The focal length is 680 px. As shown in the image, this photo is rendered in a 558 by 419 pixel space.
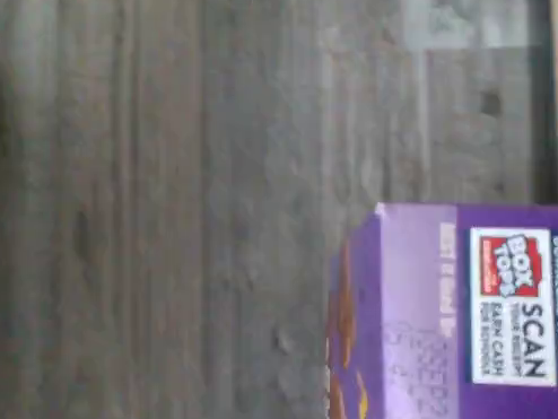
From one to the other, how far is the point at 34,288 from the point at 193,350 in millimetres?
117

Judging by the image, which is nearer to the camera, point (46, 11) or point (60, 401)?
point (60, 401)

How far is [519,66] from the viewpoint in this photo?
18.22 inches

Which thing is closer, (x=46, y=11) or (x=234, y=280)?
(x=234, y=280)

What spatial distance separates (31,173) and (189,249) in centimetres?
12.3

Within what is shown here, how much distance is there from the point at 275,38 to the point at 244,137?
0.236ft

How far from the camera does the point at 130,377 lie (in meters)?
0.46

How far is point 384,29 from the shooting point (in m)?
0.47

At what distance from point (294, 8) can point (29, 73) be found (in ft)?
0.62

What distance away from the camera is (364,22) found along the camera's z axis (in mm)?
476

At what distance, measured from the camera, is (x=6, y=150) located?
1.588 ft

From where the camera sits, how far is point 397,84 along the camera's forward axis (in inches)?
18.42

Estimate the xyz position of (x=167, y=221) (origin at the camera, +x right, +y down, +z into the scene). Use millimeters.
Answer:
(-76, 9, 468)

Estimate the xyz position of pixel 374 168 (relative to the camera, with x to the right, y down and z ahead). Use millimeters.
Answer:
(65, -28, 461)

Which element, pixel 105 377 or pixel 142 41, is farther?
pixel 142 41

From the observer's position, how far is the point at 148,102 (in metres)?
0.48

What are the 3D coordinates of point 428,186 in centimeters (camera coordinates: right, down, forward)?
(10.1, -1.5, 45.6)

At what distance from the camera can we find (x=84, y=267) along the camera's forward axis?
0.47 meters

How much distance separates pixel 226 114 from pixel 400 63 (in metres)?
0.12

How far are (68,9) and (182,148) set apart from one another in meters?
0.13

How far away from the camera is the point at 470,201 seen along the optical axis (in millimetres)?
453
